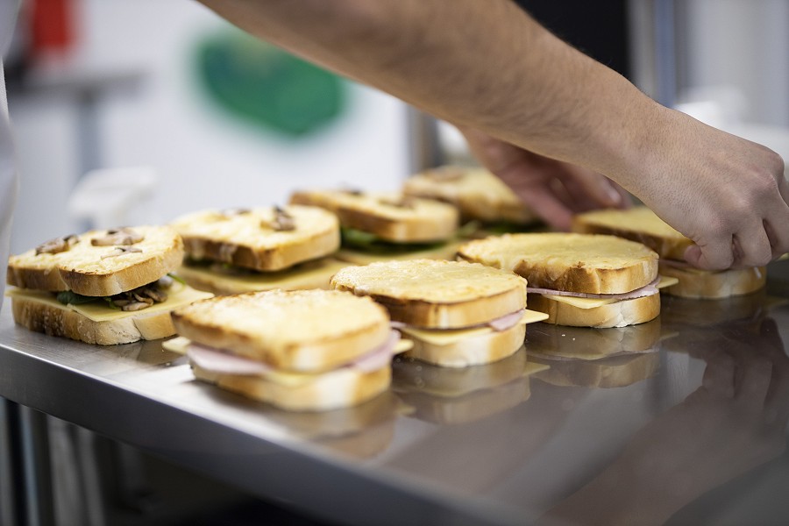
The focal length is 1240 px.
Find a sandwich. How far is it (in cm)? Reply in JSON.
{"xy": [291, 346], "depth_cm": 61.9}
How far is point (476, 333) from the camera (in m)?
0.690
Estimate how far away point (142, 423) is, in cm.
66.1
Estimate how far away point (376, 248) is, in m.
0.975
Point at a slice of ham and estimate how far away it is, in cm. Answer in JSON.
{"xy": [261, 369], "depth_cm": 63.2}
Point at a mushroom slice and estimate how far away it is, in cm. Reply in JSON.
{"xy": [118, 238], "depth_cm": 82.4}
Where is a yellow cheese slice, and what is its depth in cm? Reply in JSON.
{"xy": [275, 374], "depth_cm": 62.9}
